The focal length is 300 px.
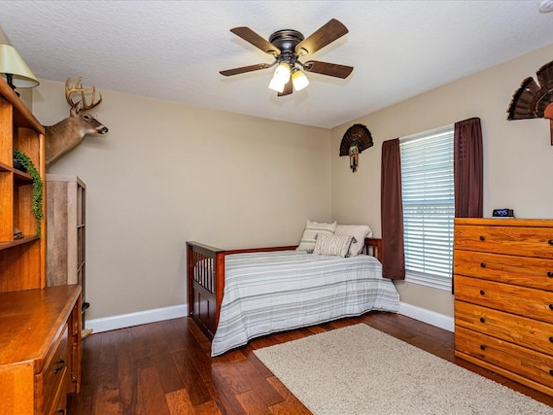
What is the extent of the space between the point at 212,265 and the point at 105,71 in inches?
78.9

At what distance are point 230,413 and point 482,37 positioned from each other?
309cm

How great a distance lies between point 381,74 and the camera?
283 centimetres

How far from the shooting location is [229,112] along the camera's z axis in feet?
12.8

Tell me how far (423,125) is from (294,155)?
1.76 meters

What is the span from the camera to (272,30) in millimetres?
2140

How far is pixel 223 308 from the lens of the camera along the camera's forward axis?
265cm

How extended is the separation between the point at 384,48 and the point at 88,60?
7.97 ft

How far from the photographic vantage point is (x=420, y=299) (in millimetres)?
3325

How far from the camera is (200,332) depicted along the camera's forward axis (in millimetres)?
3090

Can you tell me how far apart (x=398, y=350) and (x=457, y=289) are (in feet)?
2.34

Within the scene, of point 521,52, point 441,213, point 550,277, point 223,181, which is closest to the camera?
point 550,277

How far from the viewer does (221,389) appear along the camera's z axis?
6.90 ft

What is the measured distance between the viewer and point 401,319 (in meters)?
3.34

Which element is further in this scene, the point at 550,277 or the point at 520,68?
the point at 520,68

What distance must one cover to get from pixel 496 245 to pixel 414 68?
165 cm

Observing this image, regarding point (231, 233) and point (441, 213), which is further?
point (231, 233)

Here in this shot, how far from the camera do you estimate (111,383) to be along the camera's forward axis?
220 cm

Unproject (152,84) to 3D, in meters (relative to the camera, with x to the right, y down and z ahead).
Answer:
(-1.23, -1.23, 3.06)

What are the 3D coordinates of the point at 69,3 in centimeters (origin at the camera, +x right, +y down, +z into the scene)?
(-126, -124, 188)

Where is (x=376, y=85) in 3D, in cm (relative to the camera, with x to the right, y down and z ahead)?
(102, -124, 307)

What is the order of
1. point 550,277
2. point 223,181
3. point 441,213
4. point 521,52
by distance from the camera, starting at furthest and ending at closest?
point 223,181 > point 441,213 > point 521,52 > point 550,277

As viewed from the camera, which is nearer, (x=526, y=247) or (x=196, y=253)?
(x=526, y=247)
